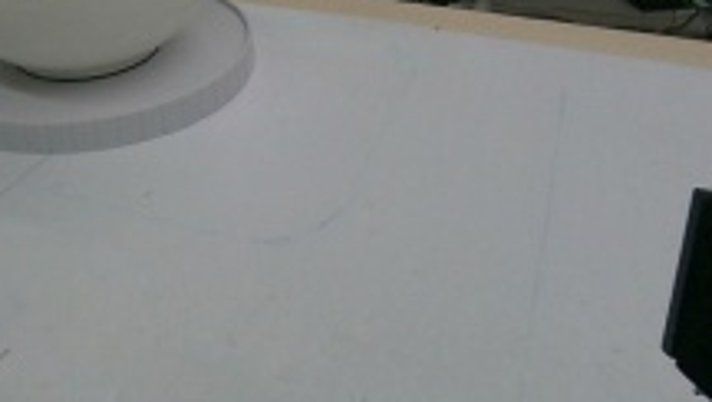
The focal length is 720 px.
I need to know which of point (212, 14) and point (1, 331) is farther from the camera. Point (212, 14).
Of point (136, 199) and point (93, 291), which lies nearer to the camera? Point (93, 291).
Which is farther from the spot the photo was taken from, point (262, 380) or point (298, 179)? Point (298, 179).
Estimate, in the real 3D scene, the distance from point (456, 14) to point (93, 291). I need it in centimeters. 30.6 cm.
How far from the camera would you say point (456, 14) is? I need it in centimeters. 45.6 cm.
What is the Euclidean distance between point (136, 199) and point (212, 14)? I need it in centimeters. 14.6 cm.
